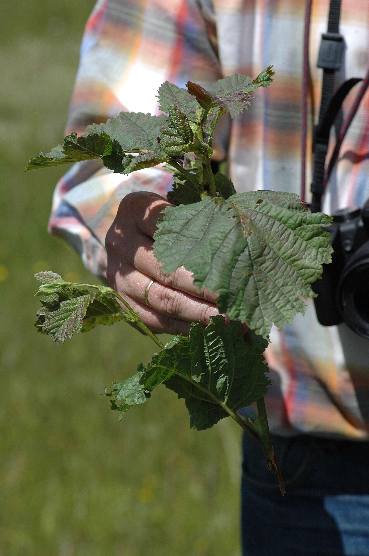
Input: Can I get the width of the black strap buckle? Don't use digits.
Output: Thirty millimetres
Input: Can I get the width of the green leaf at column 248, row 252? Don't use digits.
Output: One hundred twenty-nine millimetres
Input: Which object lies further away from the lens, the unfurling new leaf at column 75, row 309 or the black strap buckle?
Output: The black strap buckle
Input: Sanity check: how long is the black strap buckle really? Don't use digits.
Output: Forty-five millimetres
Input: Along its longest axis, how long is the unfurling new leaf at column 75, row 309? Don't use digits.
Output: Eighty-four millimetres
Input: Range to the green leaf at column 248, row 252? Don't use digits.
Output: Five hundred ninety-one millimetres
